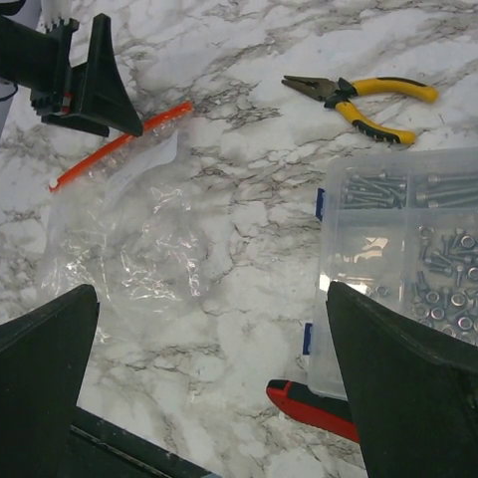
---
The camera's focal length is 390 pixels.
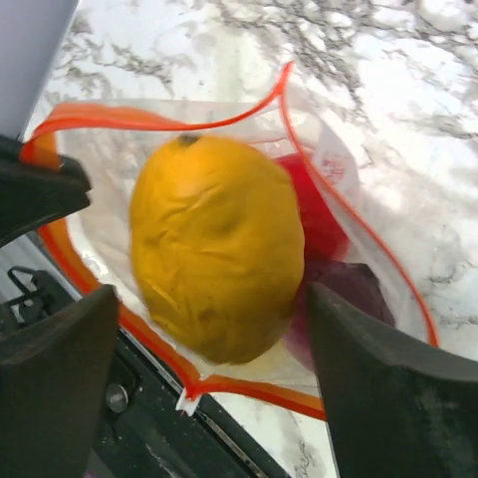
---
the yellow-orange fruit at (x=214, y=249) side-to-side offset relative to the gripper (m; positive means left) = -0.002
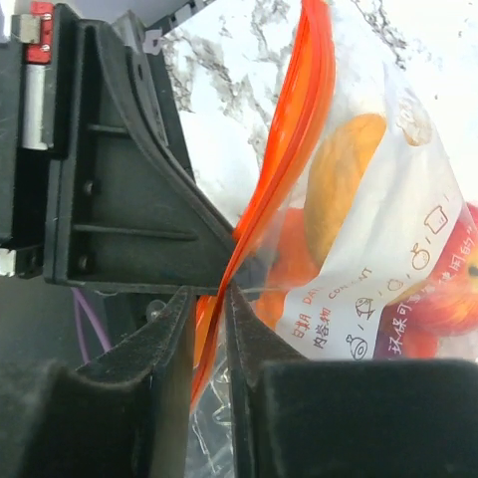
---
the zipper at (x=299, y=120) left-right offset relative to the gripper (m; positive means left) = -0.032
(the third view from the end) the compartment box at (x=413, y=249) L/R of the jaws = right
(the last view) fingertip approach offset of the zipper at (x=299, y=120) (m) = 0.042
